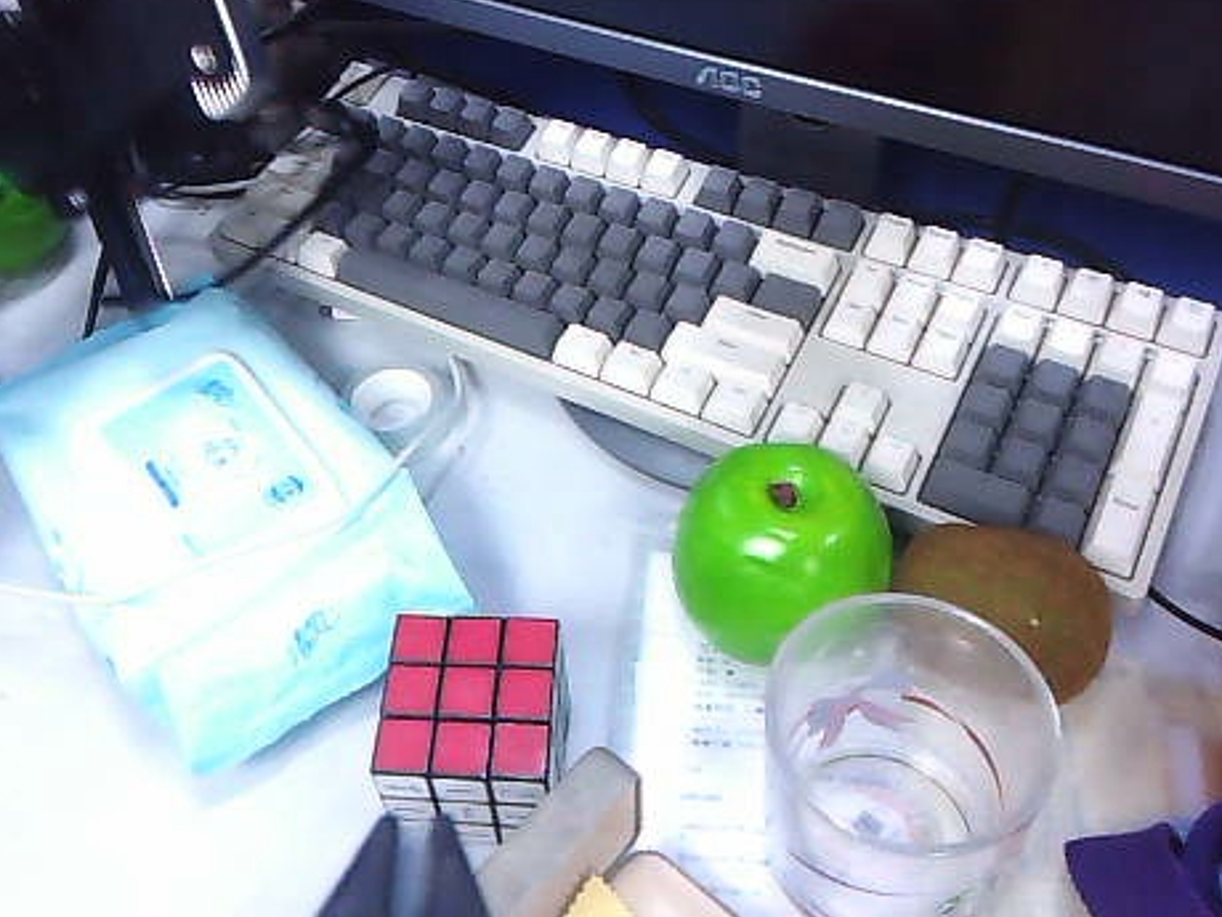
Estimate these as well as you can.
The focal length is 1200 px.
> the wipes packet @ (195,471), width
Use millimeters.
123 mm
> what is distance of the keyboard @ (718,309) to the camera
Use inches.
20.5 in
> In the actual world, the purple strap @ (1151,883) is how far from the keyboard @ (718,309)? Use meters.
0.265 m
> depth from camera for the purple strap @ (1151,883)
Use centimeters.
33.7 cm
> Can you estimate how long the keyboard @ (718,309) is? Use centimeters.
38.5 cm
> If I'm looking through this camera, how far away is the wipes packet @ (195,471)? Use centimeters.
48.6 cm
